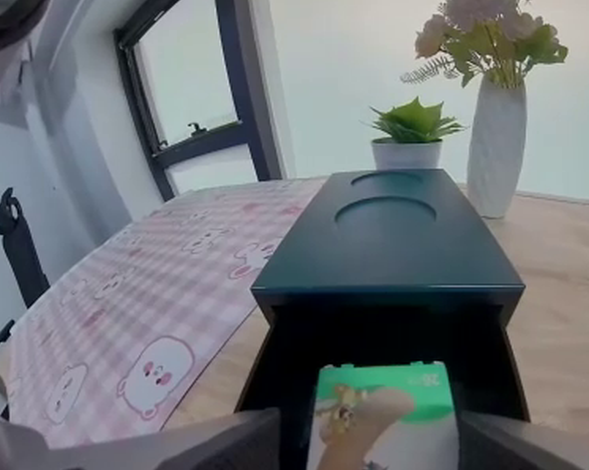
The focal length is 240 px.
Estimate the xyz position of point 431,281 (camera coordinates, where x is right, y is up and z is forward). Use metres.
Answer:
(0.067, -0.021, 0.102)

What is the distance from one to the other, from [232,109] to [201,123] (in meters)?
0.25

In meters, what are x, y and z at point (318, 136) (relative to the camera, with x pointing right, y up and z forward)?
(0.085, 0.414, 1.010)

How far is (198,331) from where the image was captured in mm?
222

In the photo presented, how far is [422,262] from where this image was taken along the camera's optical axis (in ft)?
0.38

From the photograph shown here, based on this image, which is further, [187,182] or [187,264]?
[187,182]

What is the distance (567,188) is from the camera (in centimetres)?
50.0

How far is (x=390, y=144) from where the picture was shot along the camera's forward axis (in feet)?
1.00

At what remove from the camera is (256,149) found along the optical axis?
1075mm

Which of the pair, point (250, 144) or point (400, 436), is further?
point (250, 144)

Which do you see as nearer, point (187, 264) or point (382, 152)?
point (382, 152)

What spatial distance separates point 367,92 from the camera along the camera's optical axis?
32.06 inches

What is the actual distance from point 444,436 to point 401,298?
2.63 inches

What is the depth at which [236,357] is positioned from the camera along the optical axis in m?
0.18

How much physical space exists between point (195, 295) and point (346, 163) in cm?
86.6

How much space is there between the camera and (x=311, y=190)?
1.749ft

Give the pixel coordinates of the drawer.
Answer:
(382,341)

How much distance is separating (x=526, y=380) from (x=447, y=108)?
34.21 inches
